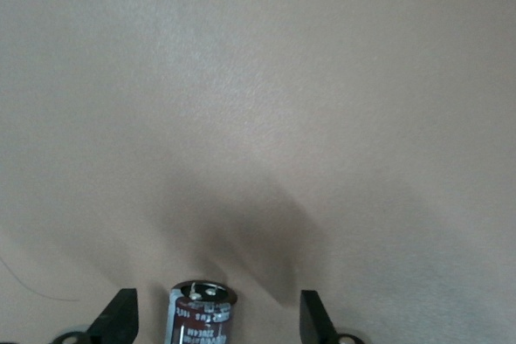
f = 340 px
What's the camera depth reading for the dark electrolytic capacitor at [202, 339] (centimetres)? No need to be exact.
The depth of the dark electrolytic capacitor at [202, 339] is 14cm.
